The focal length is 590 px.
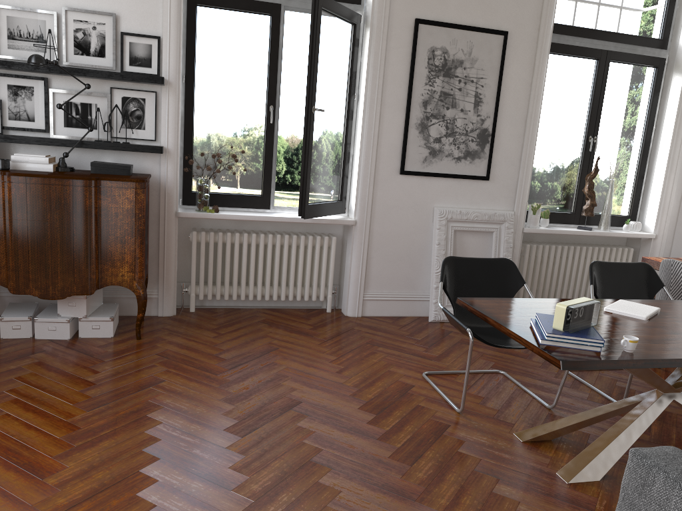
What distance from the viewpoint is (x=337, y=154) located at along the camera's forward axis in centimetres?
525

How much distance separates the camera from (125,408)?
3356 millimetres

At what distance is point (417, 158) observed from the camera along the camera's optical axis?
17.4 ft

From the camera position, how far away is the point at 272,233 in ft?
18.2

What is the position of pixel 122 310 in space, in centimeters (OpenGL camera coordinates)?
(-184, -35, -497)

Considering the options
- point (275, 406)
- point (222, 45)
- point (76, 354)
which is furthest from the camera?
point (222, 45)

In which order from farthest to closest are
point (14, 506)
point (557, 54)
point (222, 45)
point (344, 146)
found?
point (557, 54), point (344, 146), point (222, 45), point (14, 506)

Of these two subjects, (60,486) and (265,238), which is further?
(265,238)

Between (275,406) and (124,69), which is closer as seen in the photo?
(275,406)

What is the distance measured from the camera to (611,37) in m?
5.82

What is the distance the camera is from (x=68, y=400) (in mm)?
3386

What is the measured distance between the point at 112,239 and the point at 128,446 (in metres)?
1.76

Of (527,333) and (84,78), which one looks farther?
(84,78)

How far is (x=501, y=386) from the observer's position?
4124 mm

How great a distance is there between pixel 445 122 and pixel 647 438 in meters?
3.07

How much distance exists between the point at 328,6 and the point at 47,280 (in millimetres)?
2960

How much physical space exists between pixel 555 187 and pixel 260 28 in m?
3.30

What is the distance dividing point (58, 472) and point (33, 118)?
291 cm

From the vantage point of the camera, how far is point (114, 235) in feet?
13.8

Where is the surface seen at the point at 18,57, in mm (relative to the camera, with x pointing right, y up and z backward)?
(-2377, 1555, -4350)

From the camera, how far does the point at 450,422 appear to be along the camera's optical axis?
11.5ft

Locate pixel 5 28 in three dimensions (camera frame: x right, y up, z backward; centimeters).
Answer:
(-244, 175, -429)

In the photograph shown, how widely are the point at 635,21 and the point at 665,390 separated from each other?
425cm
